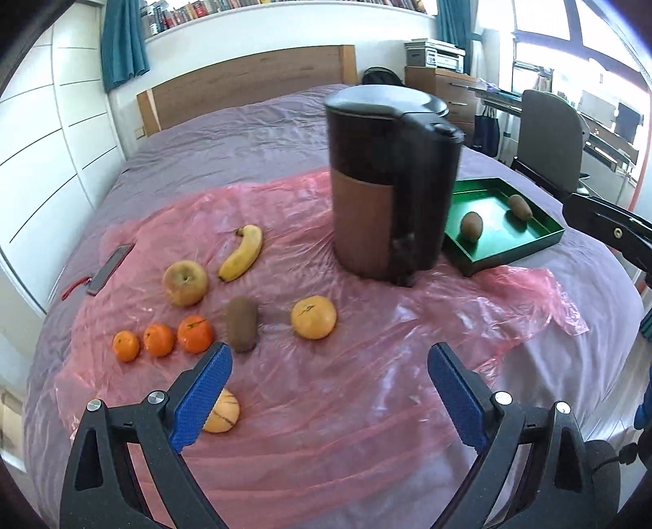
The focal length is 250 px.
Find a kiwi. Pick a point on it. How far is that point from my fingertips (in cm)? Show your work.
Where the fingertips would meet: pixel (326, 340), depth ~ 13.1 cm
Kiwi: pixel (241, 324), depth ~ 27.6 cm
Forward = object depth - fingertip depth = 27.6 - 13.1 = 14.5 cm
Right of the fingertips ~ -9.9 cm
Down from the fingertips ~ 2.3 cm
Distance = sqrt(forward**2 + right**2 + down**2) = sqrt(14.5**2 + (-9.9)**2 + 2.3**2) = 17.7 cm
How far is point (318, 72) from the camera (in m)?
1.313
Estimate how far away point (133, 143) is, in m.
1.249
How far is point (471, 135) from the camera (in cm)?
156.8
